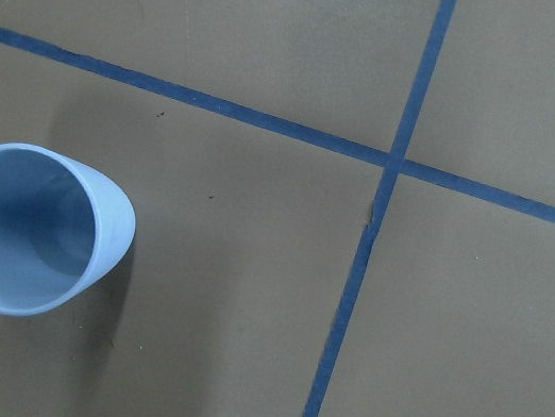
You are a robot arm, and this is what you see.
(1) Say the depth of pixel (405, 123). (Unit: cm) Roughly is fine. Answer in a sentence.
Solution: It's roughly 33 centimeters from the lens.
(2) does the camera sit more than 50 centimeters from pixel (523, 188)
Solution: no
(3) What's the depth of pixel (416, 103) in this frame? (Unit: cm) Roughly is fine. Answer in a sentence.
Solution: That's 33 centimeters.
